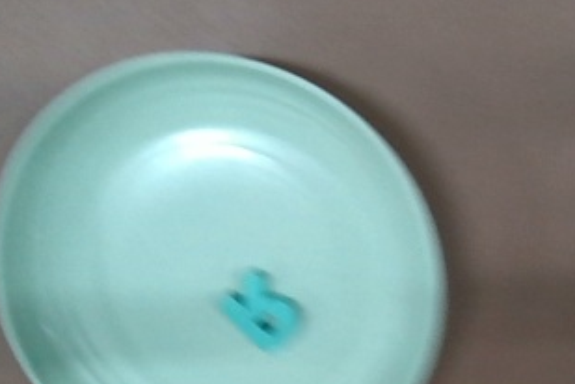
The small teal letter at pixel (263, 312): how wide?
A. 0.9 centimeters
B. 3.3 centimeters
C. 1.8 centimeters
B

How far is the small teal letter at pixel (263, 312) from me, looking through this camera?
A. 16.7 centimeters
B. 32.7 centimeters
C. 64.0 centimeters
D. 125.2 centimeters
B

